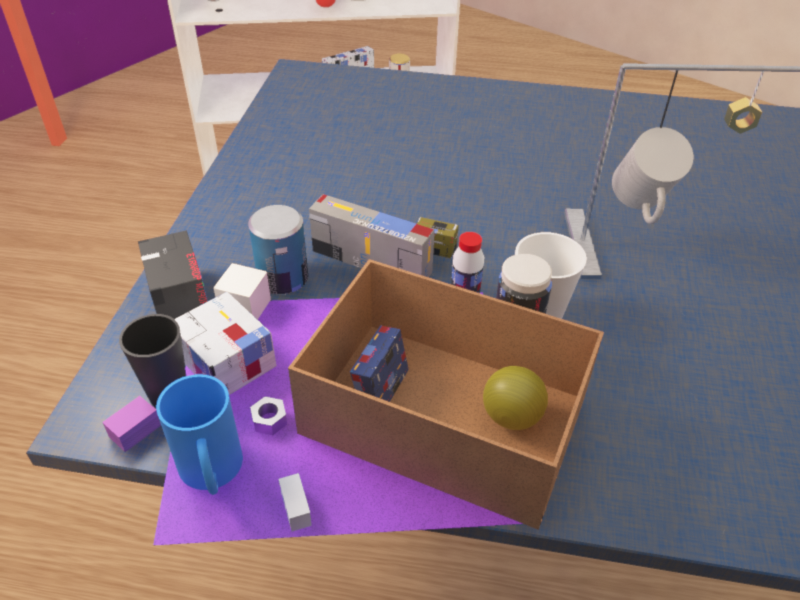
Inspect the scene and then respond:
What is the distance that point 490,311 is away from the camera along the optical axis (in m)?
0.898

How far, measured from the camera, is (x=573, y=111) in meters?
1.446

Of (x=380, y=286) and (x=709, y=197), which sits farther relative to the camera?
(x=709, y=197)

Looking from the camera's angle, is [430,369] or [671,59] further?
[671,59]

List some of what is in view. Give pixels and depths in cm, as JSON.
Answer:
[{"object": "box", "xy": [369, 236], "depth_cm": 105.2}]

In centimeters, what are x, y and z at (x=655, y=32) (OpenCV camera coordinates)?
(110.4, -115.6, 319.4)

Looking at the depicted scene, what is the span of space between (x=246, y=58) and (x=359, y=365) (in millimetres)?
2743

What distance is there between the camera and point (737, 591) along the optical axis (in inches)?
61.16

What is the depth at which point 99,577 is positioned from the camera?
61.31 inches

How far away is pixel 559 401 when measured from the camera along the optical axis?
0.923 m

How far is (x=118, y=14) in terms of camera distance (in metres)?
3.060

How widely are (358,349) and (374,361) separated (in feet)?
0.376

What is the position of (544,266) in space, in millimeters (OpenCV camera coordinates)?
(174, -40, 889)

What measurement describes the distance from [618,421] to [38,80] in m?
2.433

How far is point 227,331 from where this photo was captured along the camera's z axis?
919 mm

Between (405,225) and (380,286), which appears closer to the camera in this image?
(380,286)

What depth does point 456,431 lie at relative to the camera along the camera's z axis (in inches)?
29.44

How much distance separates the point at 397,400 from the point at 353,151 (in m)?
0.575
